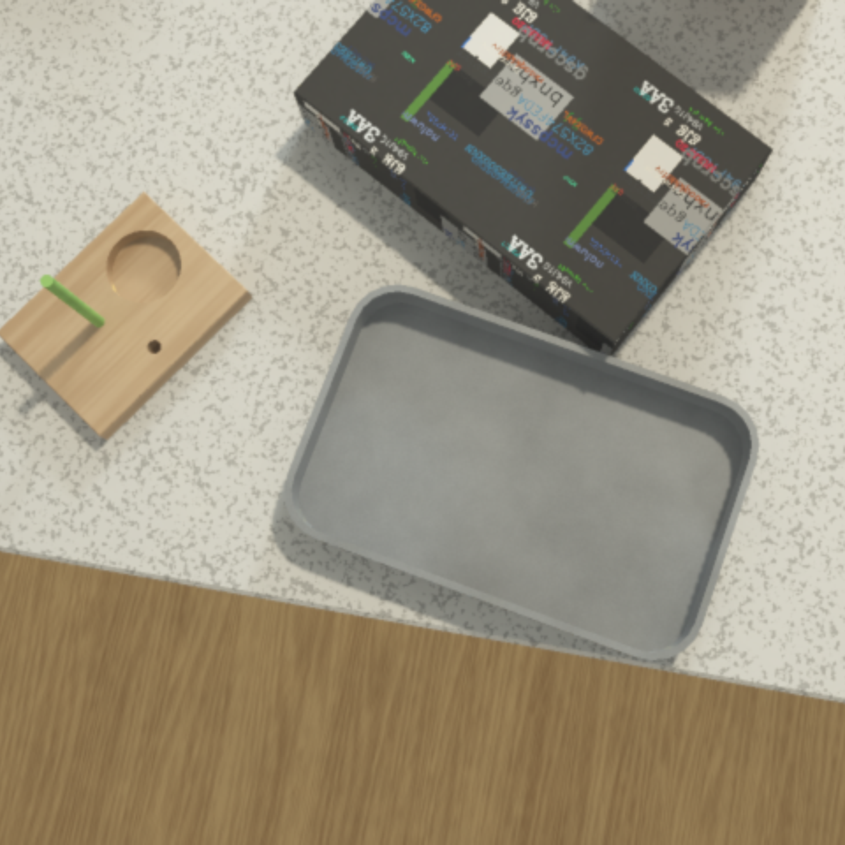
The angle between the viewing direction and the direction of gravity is 10°.
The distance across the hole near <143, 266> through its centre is 3 cm.
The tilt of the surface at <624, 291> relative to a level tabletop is 0°.
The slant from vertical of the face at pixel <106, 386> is 90°.
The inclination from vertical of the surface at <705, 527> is 90°.
